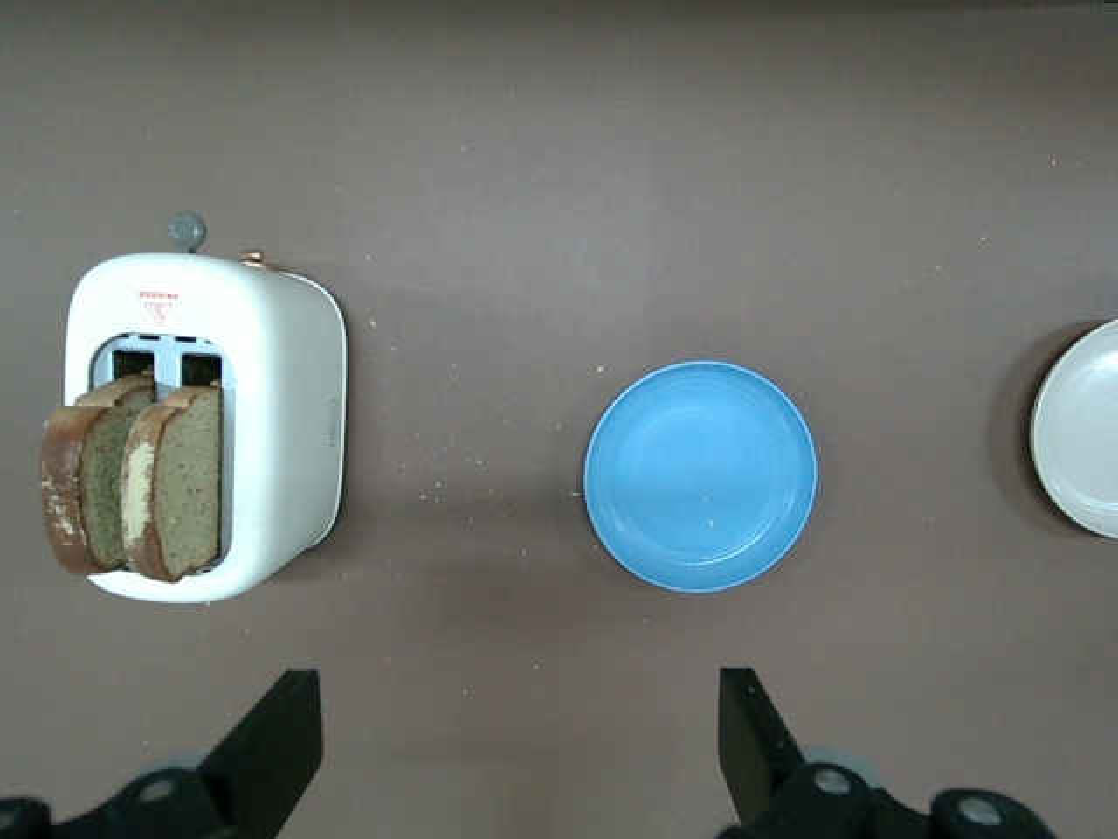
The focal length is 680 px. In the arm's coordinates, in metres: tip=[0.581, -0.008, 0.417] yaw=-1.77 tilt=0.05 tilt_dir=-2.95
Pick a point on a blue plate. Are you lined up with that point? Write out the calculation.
Blue plate: at (701, 458)
Spot straight below the gripper: (544, 433)
Gap right in the image ≈ 0.135 m
Gap up in the image ≈ -0.024 m
Image right, in the arm's axes = (cos(yaw), sin(yaw)) = (cos(-1.77), sin(-1.77)) = (-0.198, -0.980)
Image up, in the arm's axes = (-sin(yaw), cos(yaw)) = (0.980, -0.198)
Move = gap right · image right + gap up · image up = 0.135 · (-0.198, -0.980) + (-0.024) · (0.980, -0.198) = (-0.050, -0.128) m
Goal = tip + move = (0.581, -0.008) + (-0.050, -0.128) = (0.531, -0.136) m
Distance to move = √((-0.050)² + (-0.128)²) = 0.137 m
Lined up (within 0.02 m)? 0.137 ≥ 0.02, so no
